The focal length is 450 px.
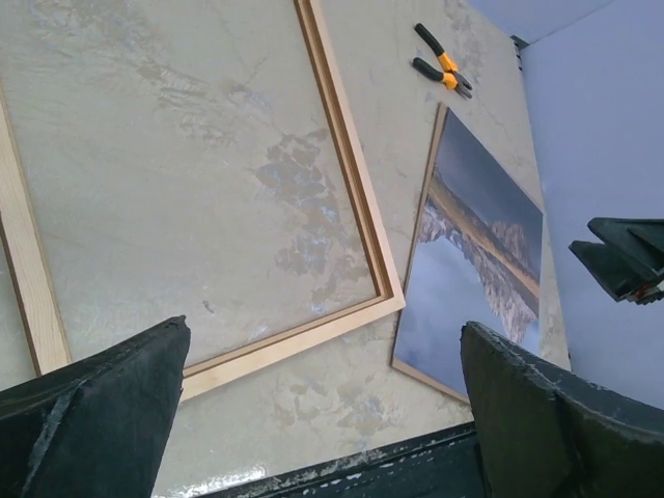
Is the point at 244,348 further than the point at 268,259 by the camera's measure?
No

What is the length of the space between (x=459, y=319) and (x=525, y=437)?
0.50 metres

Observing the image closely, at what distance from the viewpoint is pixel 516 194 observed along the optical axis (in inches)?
29.72

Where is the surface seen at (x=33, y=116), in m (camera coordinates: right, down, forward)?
(-0.205, -0.091, 0.313)

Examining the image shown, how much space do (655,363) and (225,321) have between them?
0.75m

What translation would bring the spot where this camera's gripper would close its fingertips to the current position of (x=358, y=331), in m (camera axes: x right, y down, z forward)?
(0.030, 0.060, 0.315)

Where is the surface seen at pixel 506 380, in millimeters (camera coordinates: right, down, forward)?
(41, 31, 102)

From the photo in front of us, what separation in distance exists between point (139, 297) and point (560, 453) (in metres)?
0.31

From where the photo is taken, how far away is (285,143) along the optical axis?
454 mm

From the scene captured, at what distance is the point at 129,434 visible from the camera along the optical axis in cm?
10.5

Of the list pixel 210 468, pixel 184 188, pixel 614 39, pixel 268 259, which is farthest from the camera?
pixel 614 39

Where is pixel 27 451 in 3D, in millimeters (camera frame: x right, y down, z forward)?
(-48, 32, 72)

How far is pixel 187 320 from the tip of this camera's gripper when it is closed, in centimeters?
23.3

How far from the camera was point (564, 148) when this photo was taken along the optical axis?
88.1 centimetres

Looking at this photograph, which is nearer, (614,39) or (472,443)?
(472,443)

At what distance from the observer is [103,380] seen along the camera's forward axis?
0.306 ft

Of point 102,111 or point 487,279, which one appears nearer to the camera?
point 102,111

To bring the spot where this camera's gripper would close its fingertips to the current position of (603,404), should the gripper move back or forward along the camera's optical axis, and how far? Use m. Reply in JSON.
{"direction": "back", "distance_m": 0.071}

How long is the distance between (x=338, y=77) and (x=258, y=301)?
27.4 cm

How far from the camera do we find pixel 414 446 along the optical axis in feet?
1.58

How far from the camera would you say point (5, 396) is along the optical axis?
8.2cm

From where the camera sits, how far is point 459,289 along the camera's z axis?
58.9cm

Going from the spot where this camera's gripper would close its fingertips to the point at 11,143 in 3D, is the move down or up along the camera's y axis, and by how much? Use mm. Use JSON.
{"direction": "up", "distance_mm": 95}

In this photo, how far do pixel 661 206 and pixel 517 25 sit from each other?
46.0cm

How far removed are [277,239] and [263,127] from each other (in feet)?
0.37

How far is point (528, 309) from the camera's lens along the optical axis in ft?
2.30

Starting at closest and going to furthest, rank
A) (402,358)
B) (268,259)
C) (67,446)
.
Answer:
(67,446) < (268,259) < (402,358)
